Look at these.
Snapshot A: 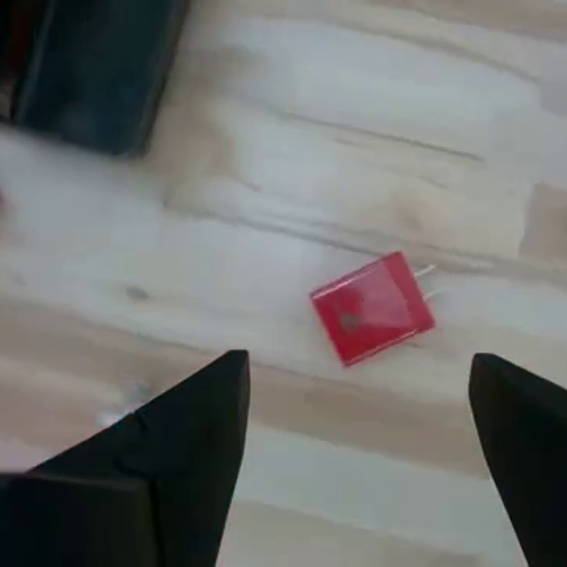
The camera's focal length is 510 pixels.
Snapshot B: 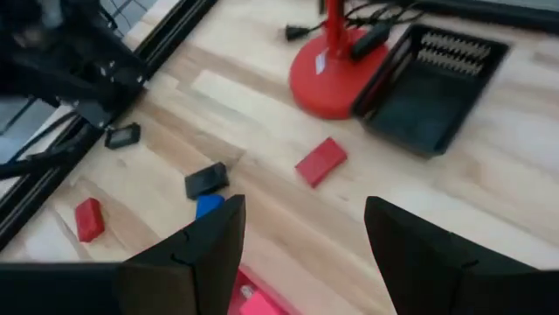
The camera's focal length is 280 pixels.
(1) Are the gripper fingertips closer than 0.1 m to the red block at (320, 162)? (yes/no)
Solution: No
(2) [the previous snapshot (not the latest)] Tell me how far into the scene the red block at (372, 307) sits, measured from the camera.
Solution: 0.276 m
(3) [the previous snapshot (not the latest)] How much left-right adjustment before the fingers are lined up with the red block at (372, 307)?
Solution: Right: 0.020 m
